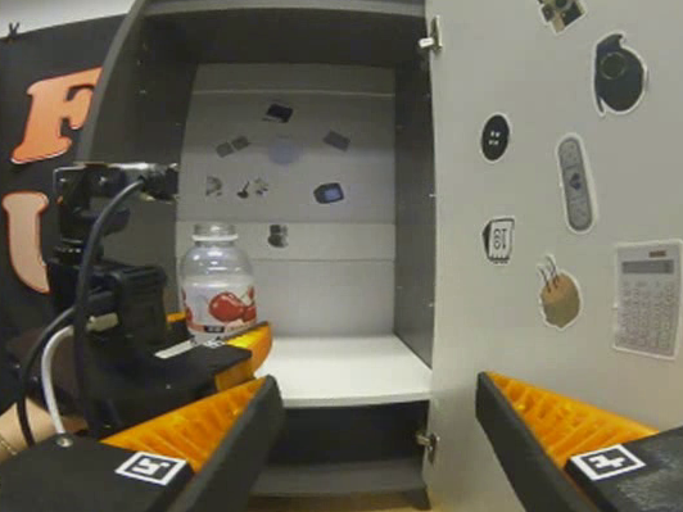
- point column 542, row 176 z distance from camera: 23 cm
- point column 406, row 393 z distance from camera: 49 cm
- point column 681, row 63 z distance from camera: 11 cm
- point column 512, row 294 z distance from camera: 26 cm
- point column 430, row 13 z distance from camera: 42 cm
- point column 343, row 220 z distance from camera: 78 cm
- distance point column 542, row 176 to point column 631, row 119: 8 cm
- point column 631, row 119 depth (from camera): 15 cm
